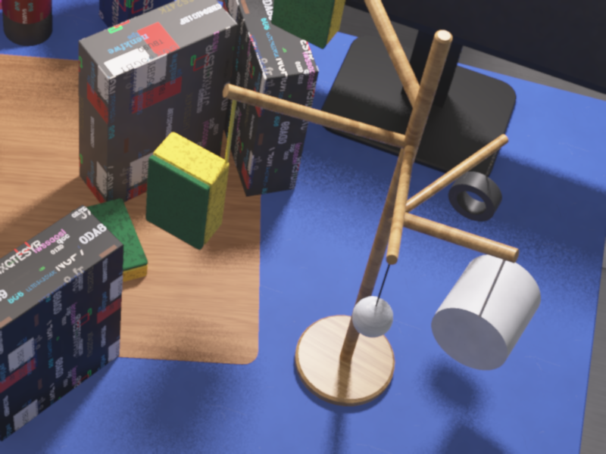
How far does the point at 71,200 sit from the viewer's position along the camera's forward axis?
5.149ft

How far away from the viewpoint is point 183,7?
1.452 meters

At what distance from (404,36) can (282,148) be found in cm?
157.9

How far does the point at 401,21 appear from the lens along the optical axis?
1.607 meters

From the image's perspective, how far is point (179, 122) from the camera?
1.522m

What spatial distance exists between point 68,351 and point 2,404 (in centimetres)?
8.1

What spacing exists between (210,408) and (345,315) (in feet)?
0.602

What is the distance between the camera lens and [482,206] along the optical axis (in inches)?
55.67

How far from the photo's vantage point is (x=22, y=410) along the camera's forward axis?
1.374m

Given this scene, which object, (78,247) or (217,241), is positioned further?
(217,241)

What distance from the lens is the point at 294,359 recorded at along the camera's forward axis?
4.882 ft

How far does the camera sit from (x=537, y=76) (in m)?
3.049

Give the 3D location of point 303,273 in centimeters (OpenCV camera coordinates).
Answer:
(0.0, 5.2, 155.3)

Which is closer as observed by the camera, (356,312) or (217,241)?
(356,312)

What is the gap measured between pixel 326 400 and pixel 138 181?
0.331 meters

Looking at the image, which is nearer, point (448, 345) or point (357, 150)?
point (448, 345)

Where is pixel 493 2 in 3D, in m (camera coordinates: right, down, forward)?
(0.211, -0.249, 1.538)

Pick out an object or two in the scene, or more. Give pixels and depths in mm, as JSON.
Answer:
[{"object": "box", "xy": [151, 91], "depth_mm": 1445}, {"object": "monitor", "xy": [467, 93], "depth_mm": 1728}]
